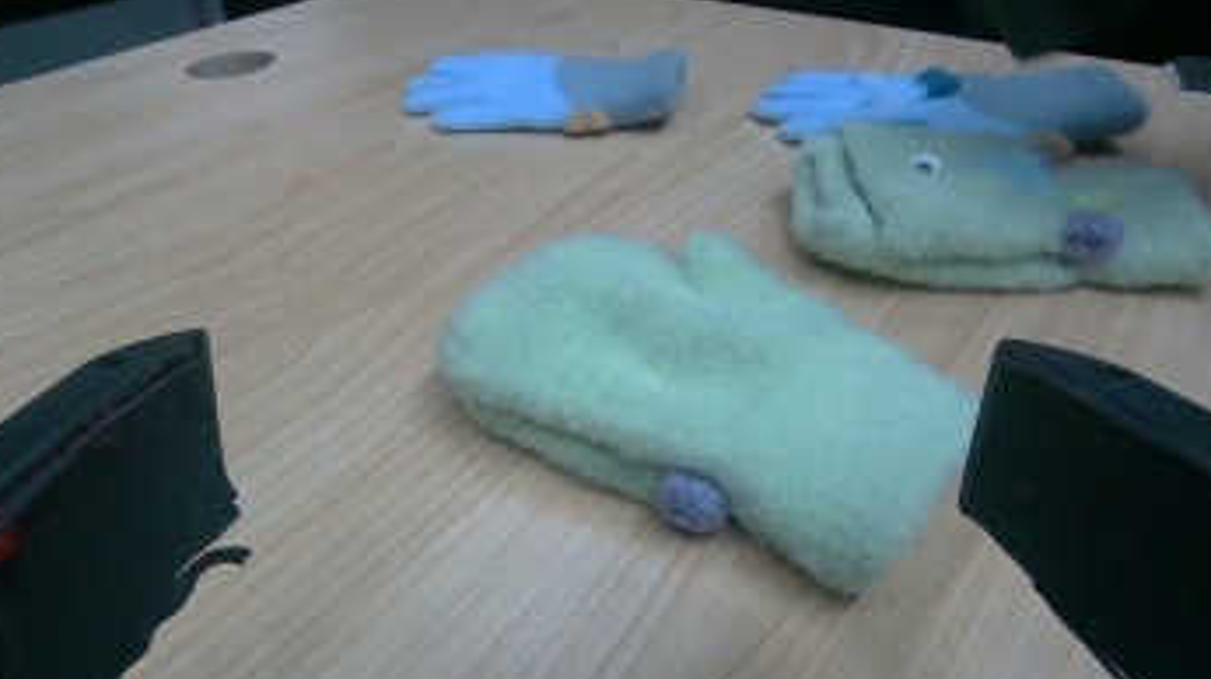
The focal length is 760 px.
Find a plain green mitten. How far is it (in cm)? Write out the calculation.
Pixel: (708, 393)
Opposite edges: (494, 277), (937, 503)
Size in pixels = √((937 − 494)² + (503 − 277)²) = 497 px
Physical size ≈ 10.7 cm
Depth = focal length × physical size / size in pixels = 760 × 10.7 / 497 = 16.4 cm
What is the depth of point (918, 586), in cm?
14.6
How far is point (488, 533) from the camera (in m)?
0.16
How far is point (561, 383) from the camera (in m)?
0.17
